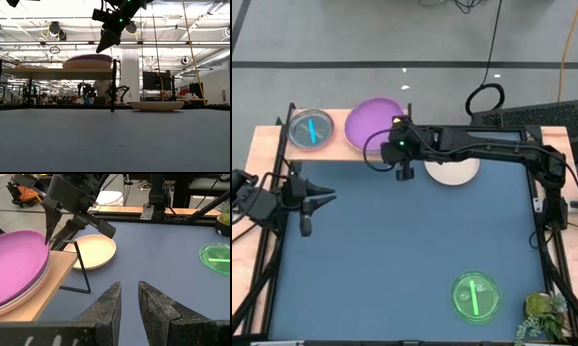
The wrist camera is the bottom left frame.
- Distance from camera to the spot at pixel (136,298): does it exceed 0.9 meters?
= No
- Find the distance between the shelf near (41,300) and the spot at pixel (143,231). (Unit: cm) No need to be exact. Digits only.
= 53
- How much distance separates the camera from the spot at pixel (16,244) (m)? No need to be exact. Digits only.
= 0.36
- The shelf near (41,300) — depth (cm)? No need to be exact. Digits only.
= 28
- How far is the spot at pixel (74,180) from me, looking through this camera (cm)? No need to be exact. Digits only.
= 26
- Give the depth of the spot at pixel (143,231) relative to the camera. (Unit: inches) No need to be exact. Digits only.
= 27
